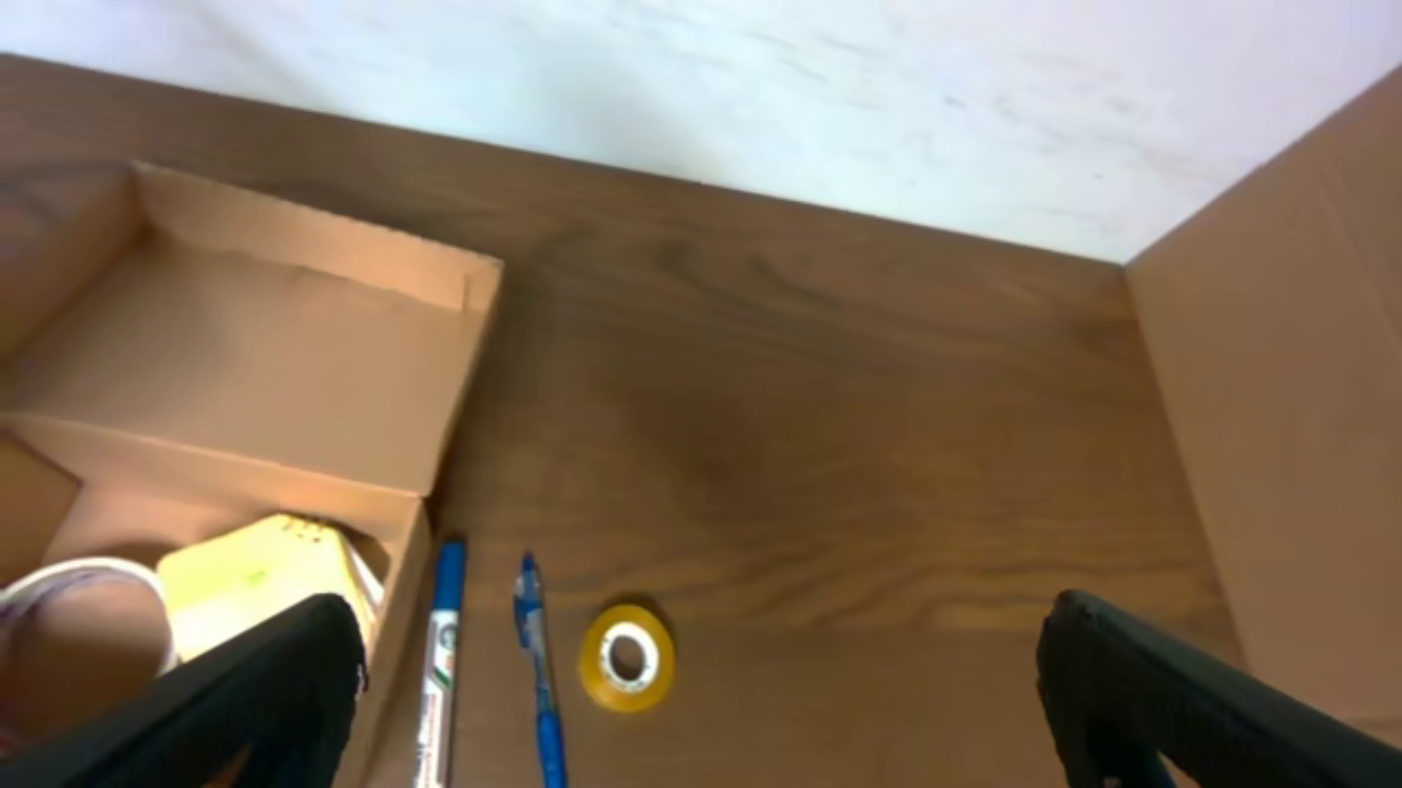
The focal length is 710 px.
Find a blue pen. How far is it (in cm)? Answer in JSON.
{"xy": [529, 581], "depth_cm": 42.0}
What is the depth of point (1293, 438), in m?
0.528
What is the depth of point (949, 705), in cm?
46.1
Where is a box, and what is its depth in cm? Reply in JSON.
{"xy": [242, 331], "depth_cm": 36.2}
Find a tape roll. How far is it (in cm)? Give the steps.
Pixel: (625, 692)
Edges: (628, 605), (628, 710)
Apparent size = 710 - 605 = 105 px
Actual size ~ 5.7 cm
Distance = focal length * actual size / apparent size = 710 * 5.7 / 105 = 38.5 cm
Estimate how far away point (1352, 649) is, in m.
0.479
